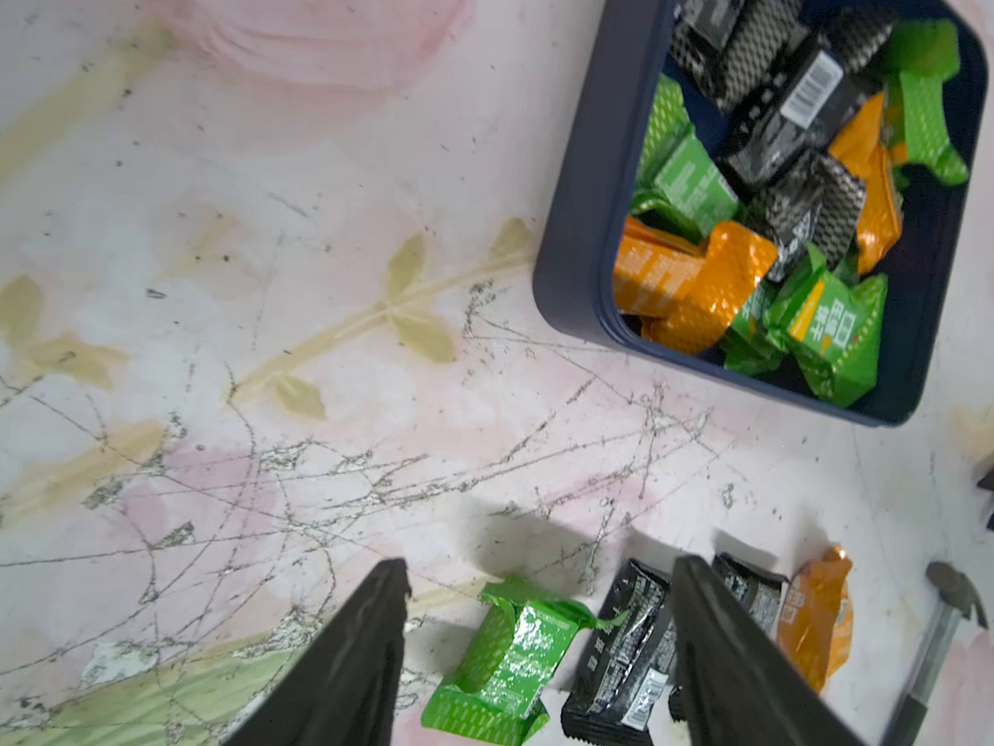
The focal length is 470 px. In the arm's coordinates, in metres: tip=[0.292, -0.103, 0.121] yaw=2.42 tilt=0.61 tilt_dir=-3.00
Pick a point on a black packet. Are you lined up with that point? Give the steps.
Black packet: pixel (630, 659)
Spot straight below the gripper: (435, 449)
Offset right in the image ≈ 0.087 m
Offset up in the image ≈ -0.098 m
Image right, in the arm's axes = (cos(yaw), sin(yaw)) = (cos(2.42), sin(2.42)) = (-0.751, 0.661)
Image up, in the arm's axes = (-sin(yaw), cos(yaw)) = (-0.661, -0.751)
Move = offset right × image right + offset up × image up = 0.087 × (-0.751, 0.661) + (-0.098) × (-0.661, -0.751) = (-0.001, 0.131) m
New position = tip + move = (0.292, -0.103) + (-0.001, 0.131) = (0.291, 0.028) m
Distance to move = √((-0.001)² + 0.131²) = 0.131 m
Lined up (within 0.02 m)? 0.131 ≥ 0.02, so no
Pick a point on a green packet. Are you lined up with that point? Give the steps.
Green packet: pixel (482, 705)
Spot straight below the gripper: (435, 449)
Offset right in the image ≈ 0.016 m
Offset up in the image ≈ -0.097 m
Image right, in the arm's axes = (cos(yaw), sin(yaw)) = (cos(2.42), sin(2.42)) = (-0.751, 0.661)
Image up, in the arm's axes = (-sin(yaw), cos(yaw)) = (-0.661, -0.751)
Move = offset right × image right + offset up × image up = 0.016 × (-0.751, 0.661) + (-0.097) × (-0.661, -0.751) = (0.052, 0.083) m
New position = tip + move = (0.292, -0.103) + (0.052, 0.083) = (0.344, -0.020) m
Distance to move = √(0.052² + 0.083²) = 0.098 m
Lined up (within 0.02 m)? 0.098 ≥ 0.02, so no
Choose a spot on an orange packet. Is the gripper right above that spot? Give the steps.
Orange packet: pixel (814, 630)
Spot straight below the gripper: (435, 449)
Offset right in the image ≈ 0.203 m
Offset up in the image ≈ -0.113 m
Image right, in the arm's axes = (cos(yaw), sin(yaw)) = (cos(2.42), sin(2.42)) = (-0.751, 0.661)
Image up, in the arm's axes = (-sin(yaw), cos(yaw)) = (-0.661, -0.751)
Move = offset right × image right + offset up × image up = 0.203 × (-0.751, 0.661) + (-0.113) × (-0.661, -0.751) = (-0.078, 0.219) m
New position = tip + move = (0.292, -0.103) + (-0.078, 0.219) = (0.214, 0.116) m
Distance to move = √((-0.078)² + 0.219²) = 0.232 m
Lined up (within 0.02 m)? 0.232 ≥ 0.02, so no
